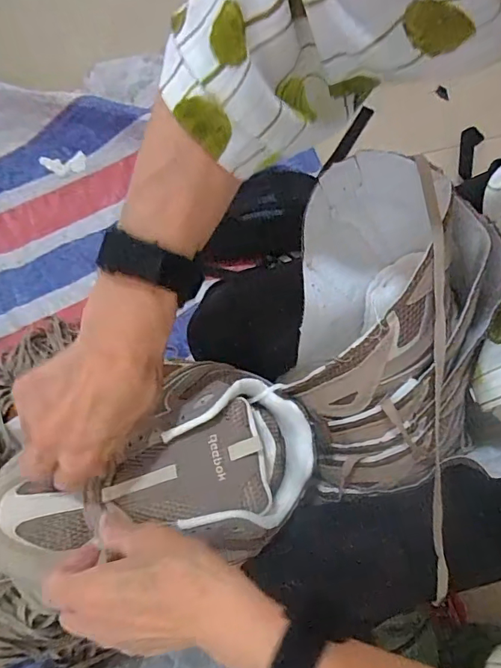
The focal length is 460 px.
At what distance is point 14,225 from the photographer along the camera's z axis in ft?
3.199

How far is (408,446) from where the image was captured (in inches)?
13.03

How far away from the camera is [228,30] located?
0.241 meters

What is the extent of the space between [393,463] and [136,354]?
0.208 metres

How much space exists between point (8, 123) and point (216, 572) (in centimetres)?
101.2

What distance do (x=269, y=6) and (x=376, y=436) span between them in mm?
269

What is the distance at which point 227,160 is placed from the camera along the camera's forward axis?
26.9 centimetres

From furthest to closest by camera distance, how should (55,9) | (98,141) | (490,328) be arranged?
(55,9) > (98,141) > (490,328)

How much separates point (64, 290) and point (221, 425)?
0.692 m

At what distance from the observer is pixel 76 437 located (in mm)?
286

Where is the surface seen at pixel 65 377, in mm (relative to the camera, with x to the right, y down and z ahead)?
(-107, 30, 291)

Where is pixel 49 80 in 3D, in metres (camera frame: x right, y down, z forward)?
(-0.474, -0.601, 1.282)

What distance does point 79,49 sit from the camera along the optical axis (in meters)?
1.223

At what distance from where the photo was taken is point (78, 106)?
93.6 centimetres

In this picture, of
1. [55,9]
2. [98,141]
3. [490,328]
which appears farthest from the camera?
[55,9]

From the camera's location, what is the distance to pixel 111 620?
0.835 ft

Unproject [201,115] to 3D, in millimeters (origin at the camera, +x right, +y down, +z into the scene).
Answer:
(-21, -108, 256)

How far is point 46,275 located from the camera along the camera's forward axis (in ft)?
3.099

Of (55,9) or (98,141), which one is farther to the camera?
(55,9)

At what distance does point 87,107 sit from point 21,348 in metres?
0.453

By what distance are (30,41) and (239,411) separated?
1.223 m

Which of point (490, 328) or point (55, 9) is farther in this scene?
point (55, 9)

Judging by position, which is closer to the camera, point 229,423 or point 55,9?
point 229,423
